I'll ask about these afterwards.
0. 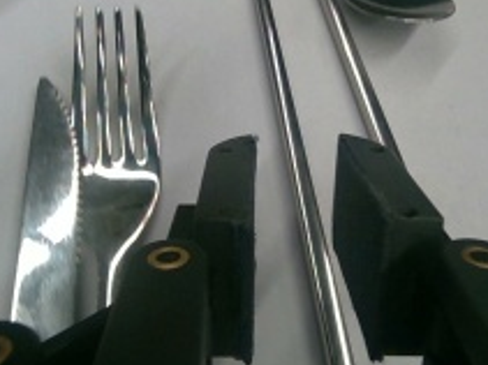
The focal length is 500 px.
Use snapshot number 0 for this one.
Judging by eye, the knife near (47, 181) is 13.2 centimeters from the camera.
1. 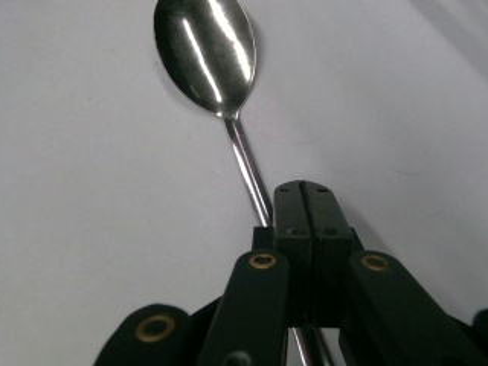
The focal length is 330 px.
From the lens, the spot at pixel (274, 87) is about 12.7 centimeters away.
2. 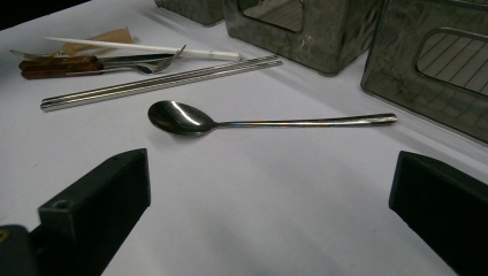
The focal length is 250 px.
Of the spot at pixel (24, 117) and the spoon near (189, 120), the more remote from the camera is the spot at pixel (24, 117).
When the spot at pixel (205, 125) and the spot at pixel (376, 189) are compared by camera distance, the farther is the spot at pixel (205, 125).
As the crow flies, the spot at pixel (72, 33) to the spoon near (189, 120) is 31.4 centimeters.
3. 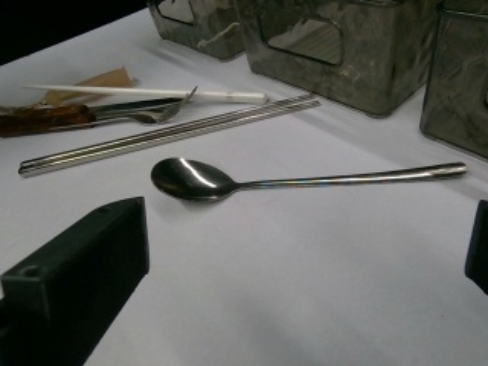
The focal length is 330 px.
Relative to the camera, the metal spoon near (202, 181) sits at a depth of 20.6 centimeters.
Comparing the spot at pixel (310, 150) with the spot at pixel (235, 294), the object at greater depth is the spot at pixel (310, 150).
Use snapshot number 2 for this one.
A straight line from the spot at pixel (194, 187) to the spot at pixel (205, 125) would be 5.2 centimeters long.
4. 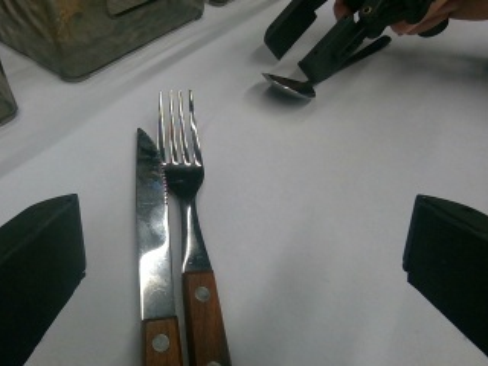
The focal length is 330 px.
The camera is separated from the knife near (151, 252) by 13.9 centimeters.
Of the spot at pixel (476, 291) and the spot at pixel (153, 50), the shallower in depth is the spot at pixel (476, 291).
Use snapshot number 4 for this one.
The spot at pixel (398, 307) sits 15.4 centimeters from the camera.
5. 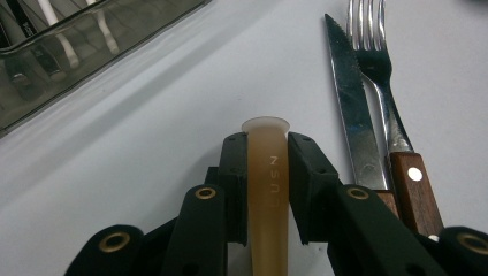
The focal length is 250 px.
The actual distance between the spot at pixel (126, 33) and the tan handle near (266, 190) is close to 10.7 centimeters.
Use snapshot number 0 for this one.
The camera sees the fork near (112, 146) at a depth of 14.0 centimeters.
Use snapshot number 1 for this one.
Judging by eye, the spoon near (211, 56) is 11.3 centimeters from the camera.
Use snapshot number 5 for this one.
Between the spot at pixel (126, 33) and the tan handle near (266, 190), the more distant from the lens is the spot at pixel (126, 33).
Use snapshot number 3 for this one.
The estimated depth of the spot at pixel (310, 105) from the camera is 25.1 centimeters.
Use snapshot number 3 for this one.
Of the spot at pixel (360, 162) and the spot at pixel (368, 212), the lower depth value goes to the spot at pixel (368, 212).
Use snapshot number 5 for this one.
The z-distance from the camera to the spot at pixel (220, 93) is 13.0 centimeters.
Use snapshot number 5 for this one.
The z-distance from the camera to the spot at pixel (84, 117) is 12.1 centimeters.
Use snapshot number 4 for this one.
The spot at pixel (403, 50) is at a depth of 32.6 centimeters.
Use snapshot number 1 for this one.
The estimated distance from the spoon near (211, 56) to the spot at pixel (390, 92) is 6.6 centimeters.
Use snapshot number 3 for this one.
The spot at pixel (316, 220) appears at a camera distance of 17.7 centimeters.
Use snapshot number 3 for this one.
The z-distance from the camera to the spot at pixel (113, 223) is 7.9 centimeters.
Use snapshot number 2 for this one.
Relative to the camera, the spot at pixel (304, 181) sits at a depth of 15.6 centimeters.
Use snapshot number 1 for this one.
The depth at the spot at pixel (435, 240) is 10.0 centimeters.
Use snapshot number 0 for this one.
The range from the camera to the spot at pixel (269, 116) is 15.4 centimeters.
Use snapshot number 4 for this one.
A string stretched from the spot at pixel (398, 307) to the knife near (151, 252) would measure 11.3 centimeters.
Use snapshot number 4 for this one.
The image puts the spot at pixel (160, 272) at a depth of 13.4 centimeters.
